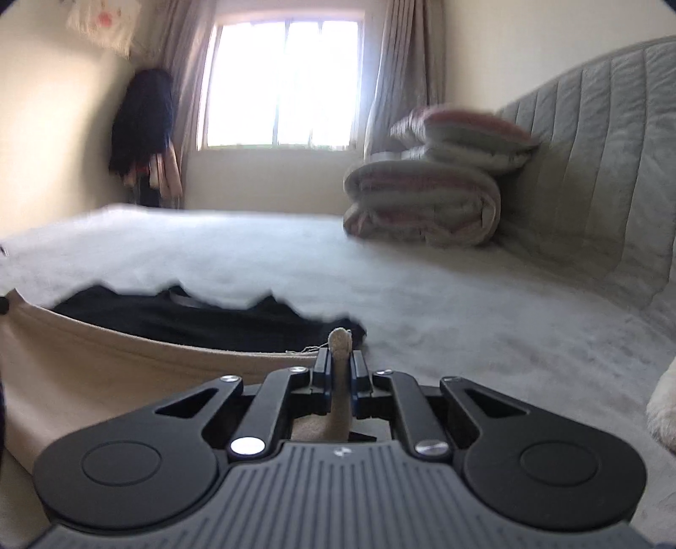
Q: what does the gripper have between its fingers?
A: the edge of some beige fabric
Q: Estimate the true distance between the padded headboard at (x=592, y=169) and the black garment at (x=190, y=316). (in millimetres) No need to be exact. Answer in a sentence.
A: The actual distance between the padded headboard at (x=592, y=169) and the black garment at (x=190, y=316) is close to 854 mm.
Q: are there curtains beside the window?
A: yes, on both sides
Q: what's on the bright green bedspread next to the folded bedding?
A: the bed's cover is actually grey, not bright green.
